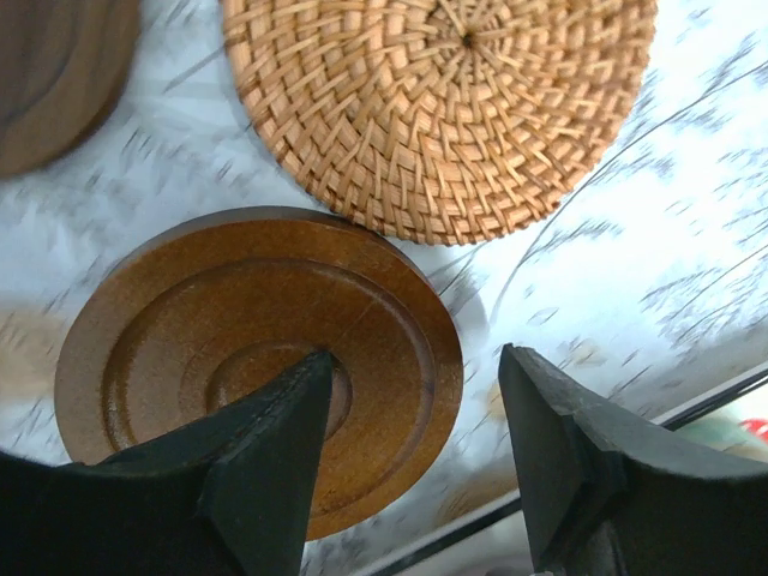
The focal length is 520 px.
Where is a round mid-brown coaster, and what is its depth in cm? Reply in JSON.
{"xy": [264, 285], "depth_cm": 13.3}
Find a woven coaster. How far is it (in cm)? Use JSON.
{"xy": [437, 107], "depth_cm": 13.0}
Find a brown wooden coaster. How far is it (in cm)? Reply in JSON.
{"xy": [23, 60], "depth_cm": 10.3}
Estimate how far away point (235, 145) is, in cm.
12.5
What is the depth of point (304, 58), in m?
0.118
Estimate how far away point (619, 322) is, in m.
0.179
